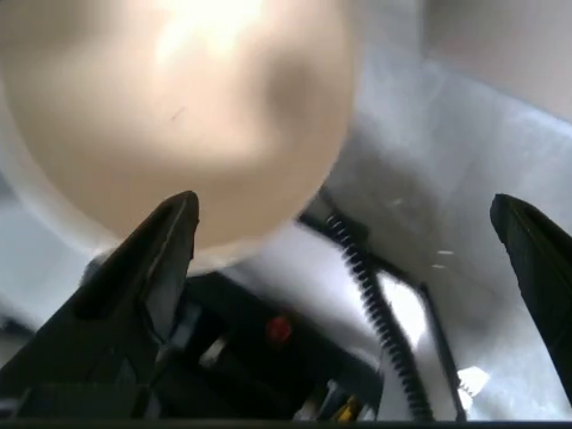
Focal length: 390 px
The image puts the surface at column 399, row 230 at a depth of 0.63 m.
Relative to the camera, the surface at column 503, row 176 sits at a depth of 0.56 m.
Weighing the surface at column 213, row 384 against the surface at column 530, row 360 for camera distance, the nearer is the surface at column 213, row 384.
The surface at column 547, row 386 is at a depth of 0.57 m.
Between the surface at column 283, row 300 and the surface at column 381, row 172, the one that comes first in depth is the surface at column 283, row 300.
